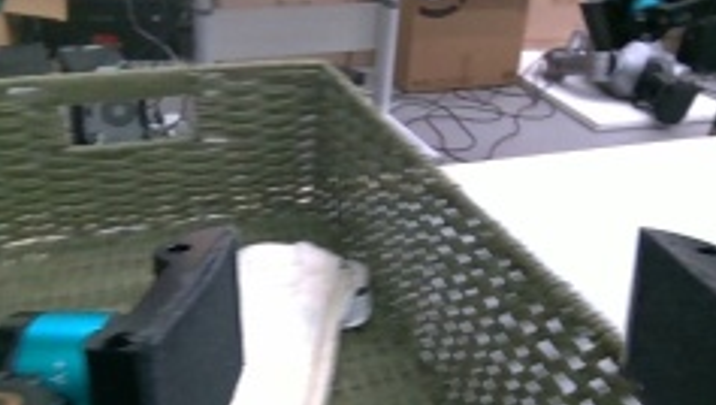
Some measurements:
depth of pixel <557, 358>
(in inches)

Looks like 9.6 inches.

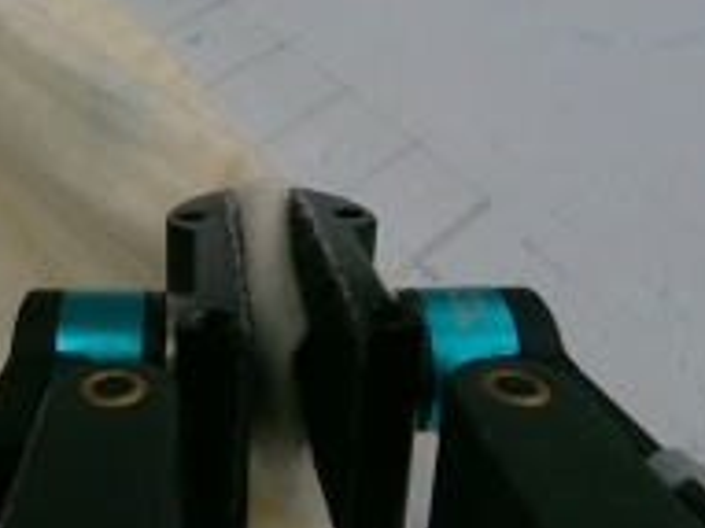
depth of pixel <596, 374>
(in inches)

Looks like 6.0 inches.

